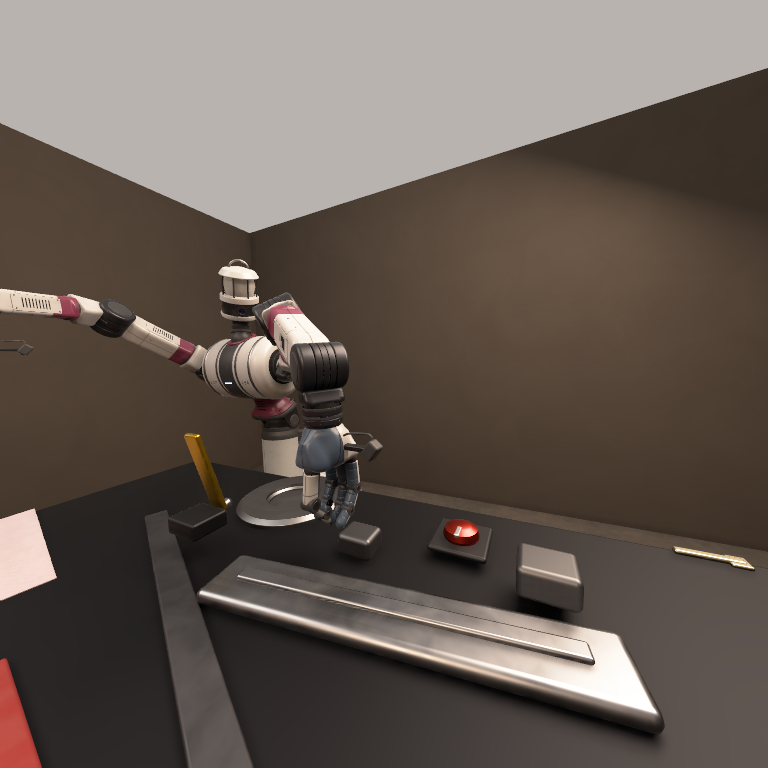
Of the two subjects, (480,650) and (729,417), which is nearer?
(480,650)

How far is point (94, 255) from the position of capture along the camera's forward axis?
192.5cm

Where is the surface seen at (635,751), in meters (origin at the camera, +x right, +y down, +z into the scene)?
(0.197, 0.288, 0.231)

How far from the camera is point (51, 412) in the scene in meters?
1.754

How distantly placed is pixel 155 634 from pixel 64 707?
0.256 ft

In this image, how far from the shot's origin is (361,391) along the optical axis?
2560 millimetres

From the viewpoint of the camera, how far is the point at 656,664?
29.5 centimetres

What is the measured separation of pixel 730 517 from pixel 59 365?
3.935 metres

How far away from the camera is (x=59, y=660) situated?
31.9cm

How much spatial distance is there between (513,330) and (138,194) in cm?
284.6

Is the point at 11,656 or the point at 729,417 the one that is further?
the point at 729,417

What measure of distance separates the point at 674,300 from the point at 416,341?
4.965 ft

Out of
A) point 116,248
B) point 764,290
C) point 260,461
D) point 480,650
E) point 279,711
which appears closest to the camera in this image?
point 279,711

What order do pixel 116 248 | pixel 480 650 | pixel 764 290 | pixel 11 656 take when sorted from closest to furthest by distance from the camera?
pixel 480 650
pixel 11 656
pixel 764 290
pixel 116 248

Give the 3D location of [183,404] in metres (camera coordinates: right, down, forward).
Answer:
(-1.648, 0.169, 2.424)

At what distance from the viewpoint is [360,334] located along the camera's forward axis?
8.260ft

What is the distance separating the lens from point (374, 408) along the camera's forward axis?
8.259 ft

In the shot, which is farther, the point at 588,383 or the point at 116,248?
the point at 116,248

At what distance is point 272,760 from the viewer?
0.763ft

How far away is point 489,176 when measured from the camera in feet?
6.493

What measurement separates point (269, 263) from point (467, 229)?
1908 millimetres

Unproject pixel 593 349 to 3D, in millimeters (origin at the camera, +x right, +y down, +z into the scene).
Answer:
(1283, -211, 1806)

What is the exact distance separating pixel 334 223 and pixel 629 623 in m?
2.844
